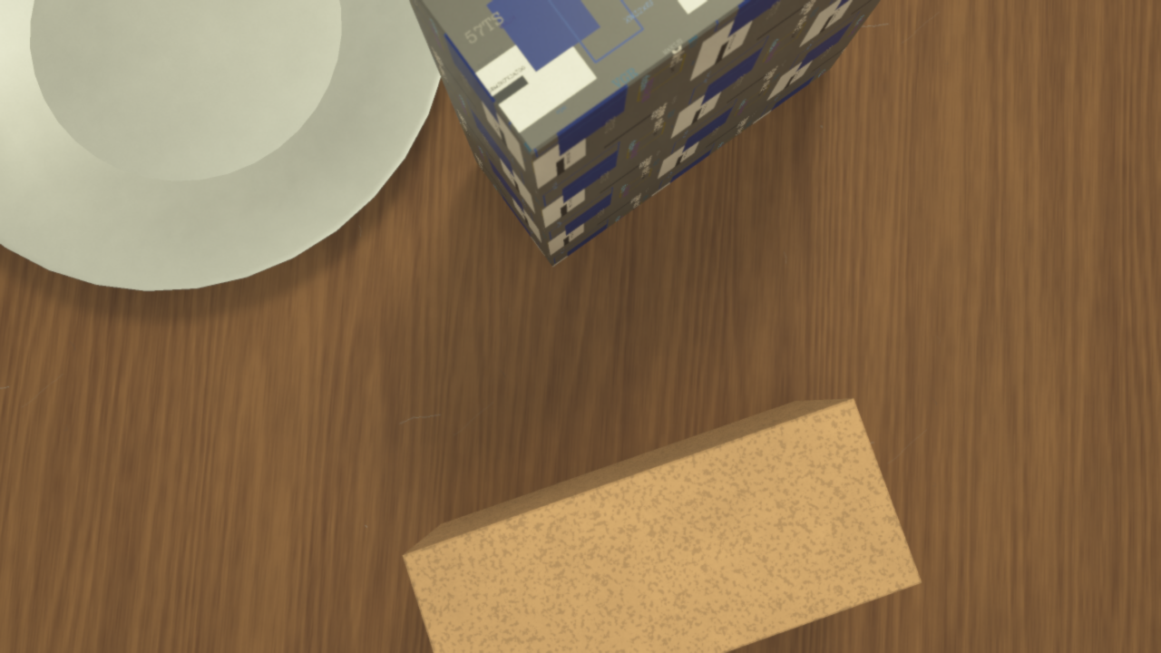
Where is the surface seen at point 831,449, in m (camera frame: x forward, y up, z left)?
(0.346, -0.046, -0.095)

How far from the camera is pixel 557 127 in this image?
0.25m

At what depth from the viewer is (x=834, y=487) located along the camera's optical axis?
0.34 m

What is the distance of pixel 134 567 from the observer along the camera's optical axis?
43.7 centimetres

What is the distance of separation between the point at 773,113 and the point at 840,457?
0.19 m

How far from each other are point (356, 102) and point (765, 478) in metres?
0.27

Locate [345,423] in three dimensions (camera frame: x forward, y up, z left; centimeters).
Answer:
(44.3, -4.7, 11.4)

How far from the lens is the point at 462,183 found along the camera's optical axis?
0.45 metres

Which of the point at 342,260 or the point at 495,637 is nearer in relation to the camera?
the point at 495,637

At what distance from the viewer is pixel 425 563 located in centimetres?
34.2

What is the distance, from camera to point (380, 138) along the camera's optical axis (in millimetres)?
438

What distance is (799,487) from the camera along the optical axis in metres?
0.34

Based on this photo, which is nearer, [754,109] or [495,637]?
[495,637]

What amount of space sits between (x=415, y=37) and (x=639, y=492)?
9.69 inches

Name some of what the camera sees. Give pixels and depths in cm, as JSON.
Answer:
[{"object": "box", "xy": [675, 545], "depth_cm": 34.3}]

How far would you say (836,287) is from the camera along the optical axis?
0.45m

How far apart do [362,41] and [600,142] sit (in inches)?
8.47

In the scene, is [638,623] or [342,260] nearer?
[638,623]
